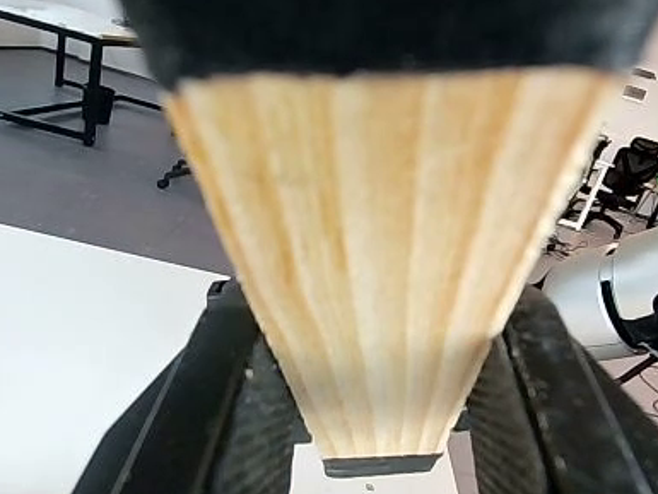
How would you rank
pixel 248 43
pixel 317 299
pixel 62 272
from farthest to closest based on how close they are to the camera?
pixel 62 272 → pixel 317 299 → pixel 248 43

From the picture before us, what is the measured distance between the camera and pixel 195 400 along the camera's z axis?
0.202 feet

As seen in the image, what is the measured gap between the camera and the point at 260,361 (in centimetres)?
6.8

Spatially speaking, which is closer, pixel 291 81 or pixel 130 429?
pixel 291 81

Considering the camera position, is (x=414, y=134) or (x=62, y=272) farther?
(x=62, y=272)

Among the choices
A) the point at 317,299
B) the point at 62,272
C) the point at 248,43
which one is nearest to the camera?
the point at 248,43

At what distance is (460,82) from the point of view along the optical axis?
0.123 feet

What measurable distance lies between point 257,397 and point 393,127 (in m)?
0.041

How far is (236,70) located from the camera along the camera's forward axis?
0.038 metres

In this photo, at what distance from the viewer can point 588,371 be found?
0.207 feet

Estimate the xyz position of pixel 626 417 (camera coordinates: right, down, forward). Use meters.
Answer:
(0.034, 0.020, 0.058)

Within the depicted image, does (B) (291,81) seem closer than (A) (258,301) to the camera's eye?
Yes

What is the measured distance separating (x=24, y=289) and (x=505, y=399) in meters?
0.593

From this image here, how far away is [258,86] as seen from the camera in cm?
3.8

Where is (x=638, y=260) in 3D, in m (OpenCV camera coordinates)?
(0.195, 0.009, 0.315)

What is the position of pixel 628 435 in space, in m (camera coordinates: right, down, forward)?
(0.033, 0.021, 0.056)

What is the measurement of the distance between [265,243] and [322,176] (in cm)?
1.1

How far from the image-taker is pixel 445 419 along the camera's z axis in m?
0.084

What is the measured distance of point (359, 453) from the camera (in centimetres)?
9.8

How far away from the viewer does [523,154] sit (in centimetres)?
4.3

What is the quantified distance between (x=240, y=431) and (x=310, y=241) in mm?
25
